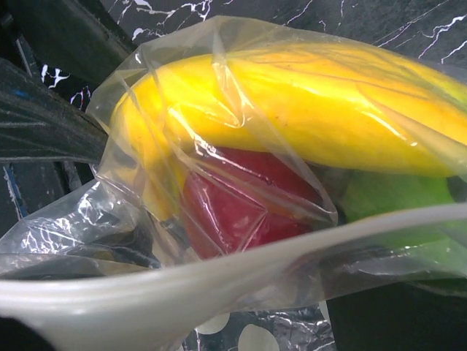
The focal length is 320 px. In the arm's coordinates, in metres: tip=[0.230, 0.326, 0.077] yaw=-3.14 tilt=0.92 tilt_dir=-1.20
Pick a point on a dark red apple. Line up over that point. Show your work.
Dark red apple: pixel (244, 197)
Spot straight below the gripper: (232, 219)
Error right in the picture ≈ 0.021 m
Error up in the picture ≈ 0.014 m
Picture right, in the arm's axes = (cos(yaw), sin(yaw)) = (cos(-3.14), sin(-3.14)) = (-1.000, -0.002)
Picture up, in the arm's axes = (-sin(yaw), cos(yaw)) = (0.002, -1.000)
Move = error right · picture right + error up · picture up = 0.021 · (-1.000, -0.002) + 0.014 · (0.002, -1.000) = (-0.021, -0.014) m
Target = tip + move = (0.230, 0.326) + (-0.021, -0.014) = (0.209, 0.312) m
Distance to move = √((-0.021)² + (-0.014)²) = 0.025 m
Lined up before moving (within 0.02 m)? 0.025 ≥ 0.02, so no
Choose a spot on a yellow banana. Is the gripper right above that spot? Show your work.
Yellow banana: pixel (338, 98)
Spot straight below the gripper: (232, 219)
Error right in the picture ≈ 0.052 m
Error up in the picture ≈ 0.045 m
Picture right, in the arm's axes = (cos(yaw), sin(yaw)) = (cos(-3.14), sin(-3.14)) = (-1.000, -0.002)
Picture up, in the arm's axes = (-sin(yaw), cos(yaw)) = (0.002, -1.000)
Move = error right · picture right + error up · picture up = 0.052 · (-1.000, -0.002) + 0.045 · (0.002, -1.000) = (-0.052, -0.045) m
Target = tip + move = (0.230, 0.326) + (-0.052, -0.045) = (0.178, 0.281) m
Distance to move = √((-0.052)² + (-0.045)²) = 0.069 m
Lined up (within 0.02 m)? 0.069 ≥ 0.02, so no
